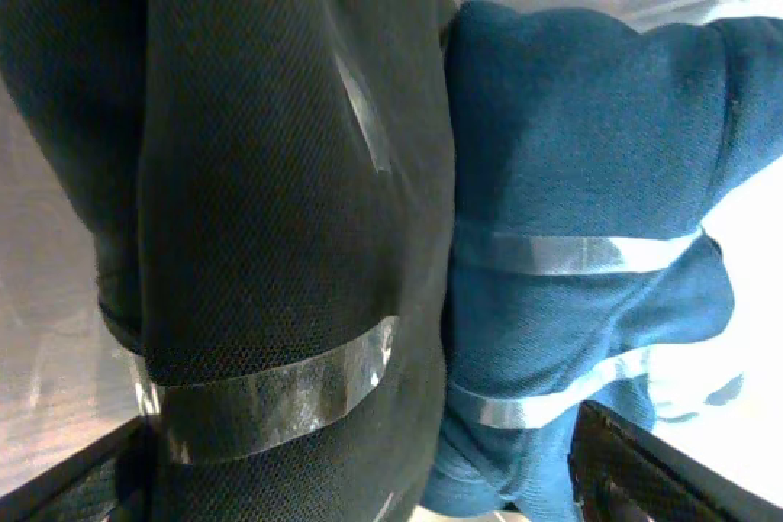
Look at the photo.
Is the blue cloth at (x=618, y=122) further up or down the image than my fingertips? The blue cloth at (x=618, y=122) is further up in the image.
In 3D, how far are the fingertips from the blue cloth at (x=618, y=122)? I'd put it at 4.6 inches.
